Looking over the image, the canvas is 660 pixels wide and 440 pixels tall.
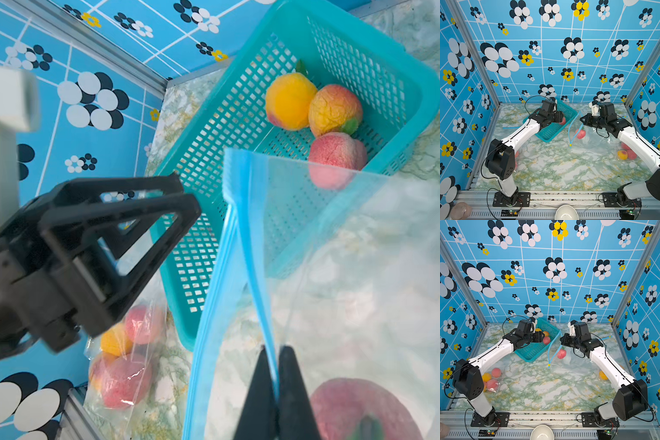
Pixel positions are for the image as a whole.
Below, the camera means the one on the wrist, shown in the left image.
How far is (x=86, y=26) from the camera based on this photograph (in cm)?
62.9

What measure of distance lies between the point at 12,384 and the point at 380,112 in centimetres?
81.4

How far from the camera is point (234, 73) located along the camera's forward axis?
1.287 ft

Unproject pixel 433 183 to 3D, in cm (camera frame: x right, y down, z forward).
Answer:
(22.2, -3.5, 26.7)

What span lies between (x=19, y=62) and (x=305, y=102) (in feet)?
1.867

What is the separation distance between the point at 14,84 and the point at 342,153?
265mm

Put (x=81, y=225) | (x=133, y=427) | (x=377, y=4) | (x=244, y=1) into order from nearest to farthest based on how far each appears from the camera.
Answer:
(x=81, y=225) < (x=377, y=4) < (x=244, y=1) < (x=133, y=427)

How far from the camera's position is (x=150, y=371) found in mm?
508

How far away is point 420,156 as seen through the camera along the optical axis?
0.282 m

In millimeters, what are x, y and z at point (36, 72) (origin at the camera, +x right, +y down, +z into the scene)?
(-359, -277, 622)

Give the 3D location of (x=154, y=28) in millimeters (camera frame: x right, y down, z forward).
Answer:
(-125, -357, 577)

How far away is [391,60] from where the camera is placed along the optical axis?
22.2 centimetres

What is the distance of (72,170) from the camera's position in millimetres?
692

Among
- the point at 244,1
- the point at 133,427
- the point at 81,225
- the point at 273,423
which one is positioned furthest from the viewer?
the point at 133,427

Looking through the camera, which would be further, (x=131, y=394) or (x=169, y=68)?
(x=169, y=68)

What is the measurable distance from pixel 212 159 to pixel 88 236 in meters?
0.318

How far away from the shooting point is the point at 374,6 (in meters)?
0.368

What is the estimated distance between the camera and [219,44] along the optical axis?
22.46 inches

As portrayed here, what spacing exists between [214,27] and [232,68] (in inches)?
7.90

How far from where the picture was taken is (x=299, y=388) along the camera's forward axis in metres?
0.075

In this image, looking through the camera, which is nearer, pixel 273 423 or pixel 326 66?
pixel 273 423

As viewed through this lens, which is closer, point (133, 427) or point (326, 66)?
point (326, 66)

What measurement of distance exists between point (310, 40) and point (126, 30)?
42.5cm
